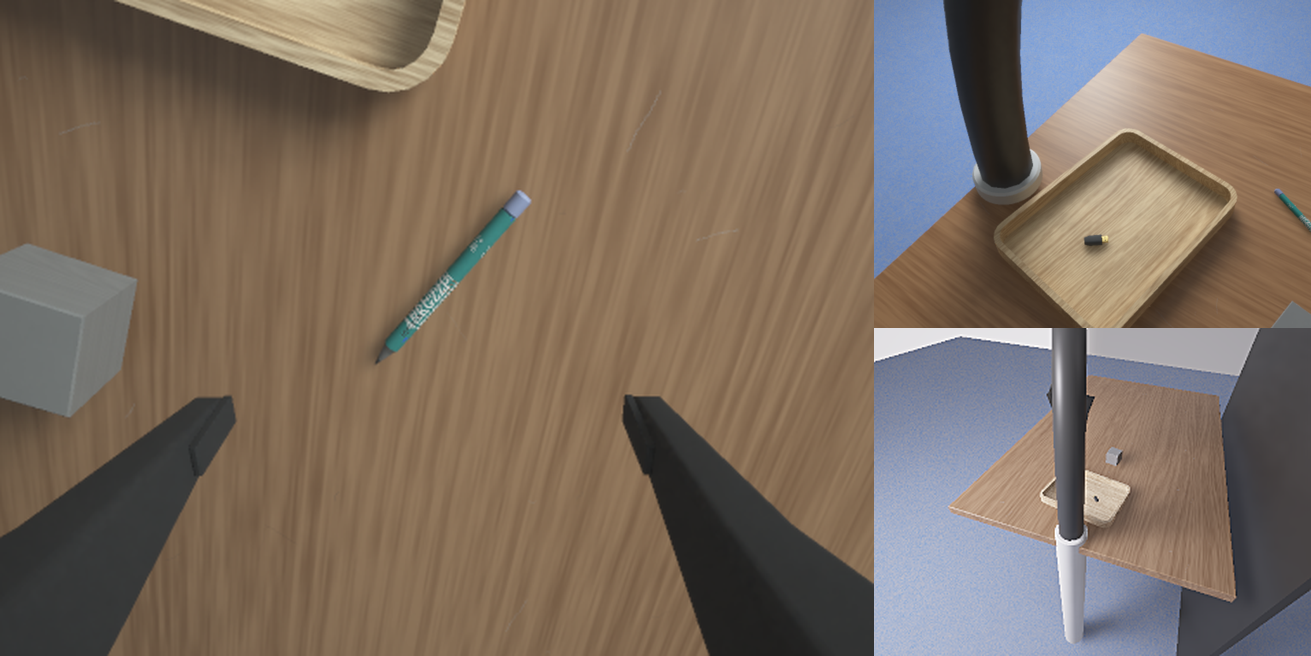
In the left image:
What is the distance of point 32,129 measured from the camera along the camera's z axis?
273mm

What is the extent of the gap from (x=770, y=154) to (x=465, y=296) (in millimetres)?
136

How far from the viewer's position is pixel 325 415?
317 mm

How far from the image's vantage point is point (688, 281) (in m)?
0.286

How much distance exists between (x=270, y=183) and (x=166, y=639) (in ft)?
0.852

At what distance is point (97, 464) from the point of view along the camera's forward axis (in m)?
0.330

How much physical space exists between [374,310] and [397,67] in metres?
0.099

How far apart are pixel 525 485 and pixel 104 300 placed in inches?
7.94

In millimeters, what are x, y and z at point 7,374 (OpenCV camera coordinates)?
(-161, 18, 262)

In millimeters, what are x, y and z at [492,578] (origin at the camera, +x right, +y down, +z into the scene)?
(29, 132, 350)

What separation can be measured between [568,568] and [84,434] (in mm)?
247

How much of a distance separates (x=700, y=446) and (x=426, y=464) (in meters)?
0.215

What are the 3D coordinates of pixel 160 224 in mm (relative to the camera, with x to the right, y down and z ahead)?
(-113, -42, 285)

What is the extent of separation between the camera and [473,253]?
0.909ft

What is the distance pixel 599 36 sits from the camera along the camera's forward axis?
25.2cm

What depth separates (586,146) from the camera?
0.267 metres

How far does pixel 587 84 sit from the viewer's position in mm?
259

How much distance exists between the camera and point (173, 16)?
0.769 feet
